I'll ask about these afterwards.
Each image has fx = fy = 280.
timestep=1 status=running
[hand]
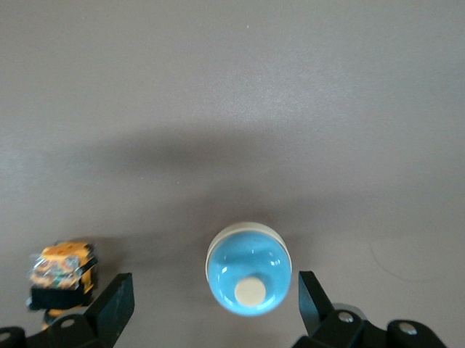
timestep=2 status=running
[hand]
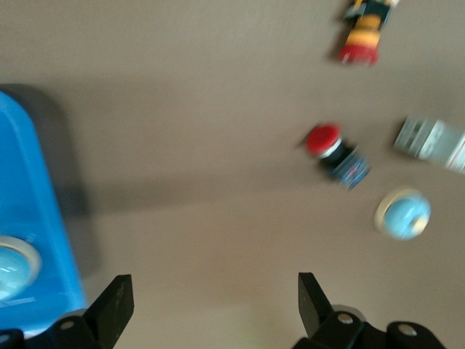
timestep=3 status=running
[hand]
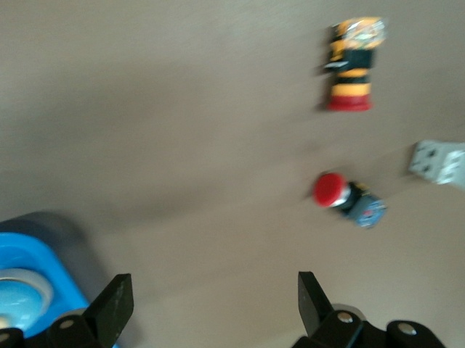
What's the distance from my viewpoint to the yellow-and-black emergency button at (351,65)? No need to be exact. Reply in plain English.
It's 242 millimetres away.

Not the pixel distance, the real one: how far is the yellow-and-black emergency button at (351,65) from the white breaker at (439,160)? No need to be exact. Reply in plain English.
That's roughly 149 millimetres.

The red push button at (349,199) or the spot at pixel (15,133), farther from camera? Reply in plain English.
the red push button at (349,199)

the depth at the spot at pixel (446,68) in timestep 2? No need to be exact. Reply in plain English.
The depth is 330 millimetres.

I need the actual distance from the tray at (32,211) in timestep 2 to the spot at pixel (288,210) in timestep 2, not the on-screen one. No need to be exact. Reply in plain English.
It comes to 282 millimetres.

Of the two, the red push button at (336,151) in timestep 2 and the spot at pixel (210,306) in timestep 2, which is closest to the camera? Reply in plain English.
The red push button at (336,151) in timestep 2 is in front.

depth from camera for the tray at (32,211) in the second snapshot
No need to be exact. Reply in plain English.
Somewhere near 280 millimetres.

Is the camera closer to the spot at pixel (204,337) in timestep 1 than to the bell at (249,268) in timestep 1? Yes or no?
No.

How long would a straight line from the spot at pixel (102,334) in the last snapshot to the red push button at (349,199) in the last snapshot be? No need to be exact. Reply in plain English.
The distance is about 257 millimetres.

